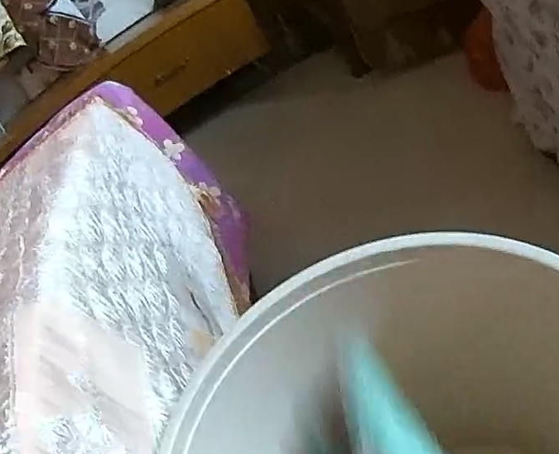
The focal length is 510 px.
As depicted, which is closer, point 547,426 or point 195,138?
point 547,426

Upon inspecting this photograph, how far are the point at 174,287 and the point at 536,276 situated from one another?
327 millimetres

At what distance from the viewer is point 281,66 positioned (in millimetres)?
1659

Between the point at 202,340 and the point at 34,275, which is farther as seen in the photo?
the point at 202,340

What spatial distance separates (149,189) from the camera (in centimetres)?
55.0

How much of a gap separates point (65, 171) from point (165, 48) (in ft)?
3.34

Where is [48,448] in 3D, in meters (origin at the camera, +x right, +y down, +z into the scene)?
(-0.114, 0.093, 0.207)

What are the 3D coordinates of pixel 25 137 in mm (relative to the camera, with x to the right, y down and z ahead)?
(-756, -304, 1372)

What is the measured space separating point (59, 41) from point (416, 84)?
40.76 inches

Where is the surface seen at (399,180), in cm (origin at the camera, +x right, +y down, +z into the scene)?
(22.1, -9.2, 94.9)

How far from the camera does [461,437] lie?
0.37 metres

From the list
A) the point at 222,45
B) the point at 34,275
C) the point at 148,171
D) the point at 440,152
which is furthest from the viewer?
the point at 222,45

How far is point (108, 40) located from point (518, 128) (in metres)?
1.25

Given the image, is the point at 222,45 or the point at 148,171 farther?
the point at 222,45

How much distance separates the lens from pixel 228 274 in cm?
64.4

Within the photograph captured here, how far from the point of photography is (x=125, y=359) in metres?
0.31

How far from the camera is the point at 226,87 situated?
167.0cm

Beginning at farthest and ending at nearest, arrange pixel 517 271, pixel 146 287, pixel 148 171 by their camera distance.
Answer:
pixel 148 171
pixel 146 287
pixel 517 271

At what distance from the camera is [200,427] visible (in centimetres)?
26.6

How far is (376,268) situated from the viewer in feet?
0.92

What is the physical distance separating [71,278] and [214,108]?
143.7cm

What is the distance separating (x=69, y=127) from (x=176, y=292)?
281 millimetres

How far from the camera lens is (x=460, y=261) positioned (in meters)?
0.26
